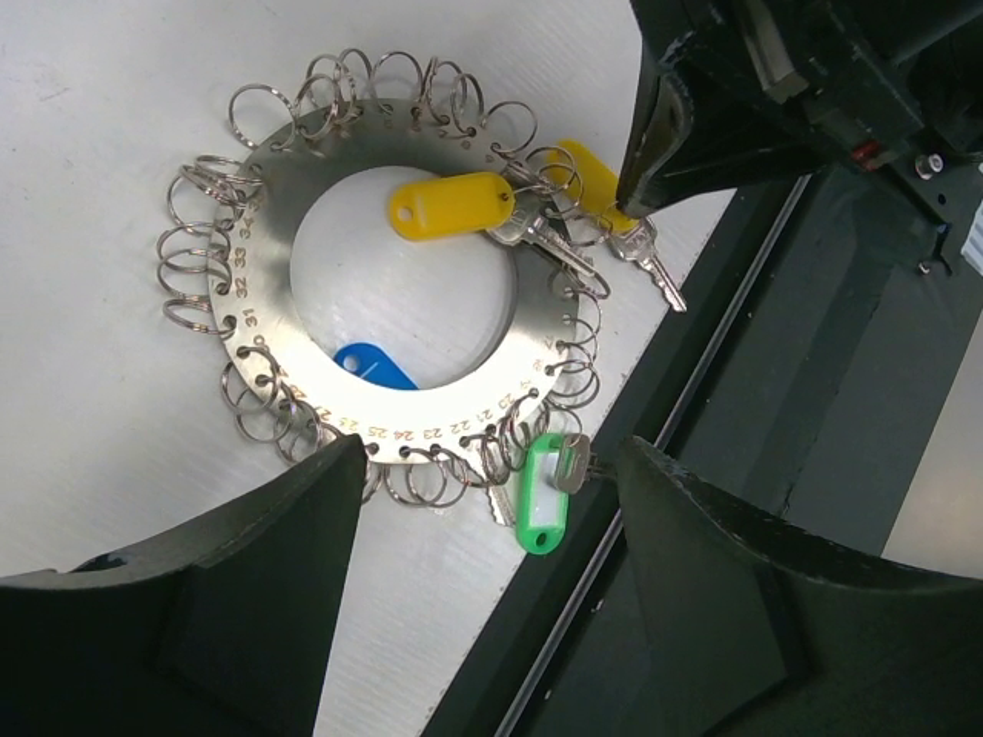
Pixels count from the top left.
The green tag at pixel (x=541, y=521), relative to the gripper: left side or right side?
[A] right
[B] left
[A] right
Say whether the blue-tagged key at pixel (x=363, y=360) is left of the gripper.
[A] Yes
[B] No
[A] Yes
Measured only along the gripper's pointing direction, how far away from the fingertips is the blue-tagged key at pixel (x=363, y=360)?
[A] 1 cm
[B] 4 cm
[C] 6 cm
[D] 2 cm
[C] 6 cm
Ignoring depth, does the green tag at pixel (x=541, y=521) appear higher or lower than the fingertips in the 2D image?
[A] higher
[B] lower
[B] lower
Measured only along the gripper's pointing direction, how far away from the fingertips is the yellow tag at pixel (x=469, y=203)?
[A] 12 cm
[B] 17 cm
[A] 12 cm
